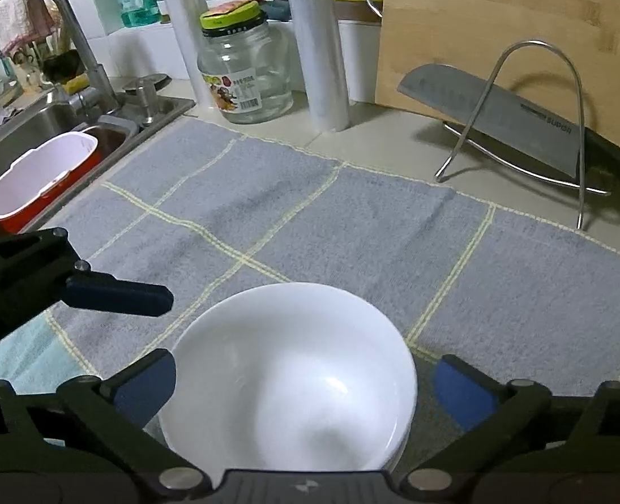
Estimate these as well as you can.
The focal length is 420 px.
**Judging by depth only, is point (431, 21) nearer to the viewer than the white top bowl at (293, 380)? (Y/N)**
N

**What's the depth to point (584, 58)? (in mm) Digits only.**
253

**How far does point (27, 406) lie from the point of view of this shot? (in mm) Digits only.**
73

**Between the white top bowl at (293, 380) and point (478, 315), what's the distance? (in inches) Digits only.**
6.0

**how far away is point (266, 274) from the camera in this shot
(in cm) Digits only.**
33.4

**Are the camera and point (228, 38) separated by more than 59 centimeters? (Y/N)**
N

